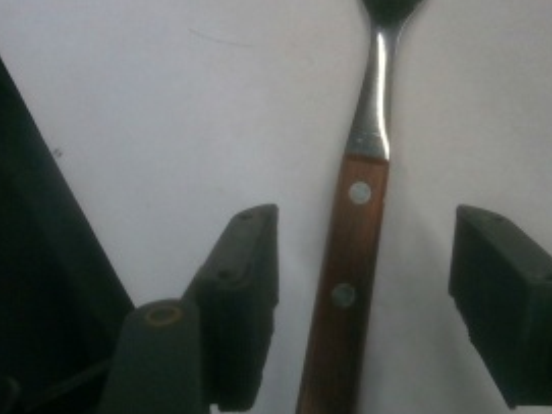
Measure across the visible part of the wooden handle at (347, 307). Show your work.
Real size ≈ 1.1 cm
Endpoints: (315, 302), (368, 311)
Size in the image = √((368 - 315)² + (311 - 302)²) = 54 px
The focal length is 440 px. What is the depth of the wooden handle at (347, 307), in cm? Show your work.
Distance = focal length × real size / size in the image = 440 × 1.1 / 54 = 9.0 cm
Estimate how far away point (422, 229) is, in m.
0.123
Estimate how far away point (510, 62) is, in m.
0.126
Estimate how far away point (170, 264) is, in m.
0.129
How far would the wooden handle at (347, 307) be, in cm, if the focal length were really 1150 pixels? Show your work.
Distance = focal length × real size / size in the image = 1150 × 1.1 / 54 = 23.4 cm
